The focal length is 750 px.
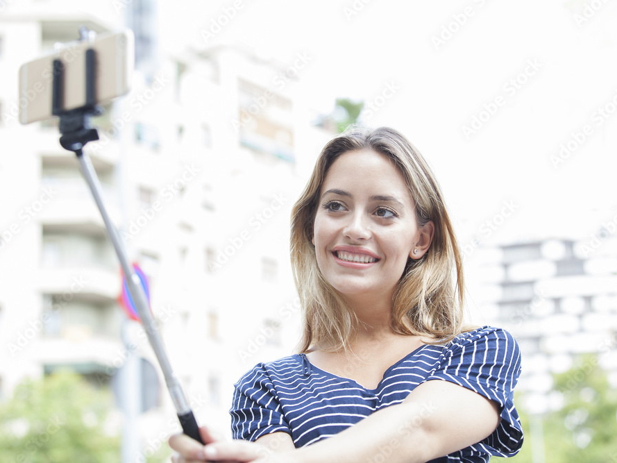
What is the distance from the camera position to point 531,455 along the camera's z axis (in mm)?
27685

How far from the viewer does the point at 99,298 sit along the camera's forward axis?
24.1 metres

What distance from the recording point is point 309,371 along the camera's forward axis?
1.79 metres

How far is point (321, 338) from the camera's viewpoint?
6.45 ft

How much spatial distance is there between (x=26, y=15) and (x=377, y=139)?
25394 mm

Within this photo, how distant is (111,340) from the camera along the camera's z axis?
2393cm

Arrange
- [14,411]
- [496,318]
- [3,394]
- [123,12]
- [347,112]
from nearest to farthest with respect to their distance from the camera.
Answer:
[123,12] → [14,411] → [3,394] → [347,112] → [496,318]

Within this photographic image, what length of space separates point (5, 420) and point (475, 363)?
1817 cm

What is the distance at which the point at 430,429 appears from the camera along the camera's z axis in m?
1.45

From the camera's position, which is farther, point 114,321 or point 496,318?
point 496,318

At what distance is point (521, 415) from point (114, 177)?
15.8m

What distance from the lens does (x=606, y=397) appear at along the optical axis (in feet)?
94.4

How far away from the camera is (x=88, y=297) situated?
2390 centimetres

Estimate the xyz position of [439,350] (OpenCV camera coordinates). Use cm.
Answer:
(30, 27, 173)

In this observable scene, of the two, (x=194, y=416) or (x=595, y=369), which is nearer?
(x=194, y=416)

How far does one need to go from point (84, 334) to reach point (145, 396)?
1828cm

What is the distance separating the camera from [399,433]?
142 cm

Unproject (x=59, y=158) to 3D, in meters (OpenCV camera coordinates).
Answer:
(-7.97, -2.33, 24.03)

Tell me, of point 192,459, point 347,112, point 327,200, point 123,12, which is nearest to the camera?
point 192,459

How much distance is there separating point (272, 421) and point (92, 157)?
22074 millimetres

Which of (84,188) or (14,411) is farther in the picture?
(84,188)

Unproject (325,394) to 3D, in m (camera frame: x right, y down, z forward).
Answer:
(0.04, 0.36, 1.66)

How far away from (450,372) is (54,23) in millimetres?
25629
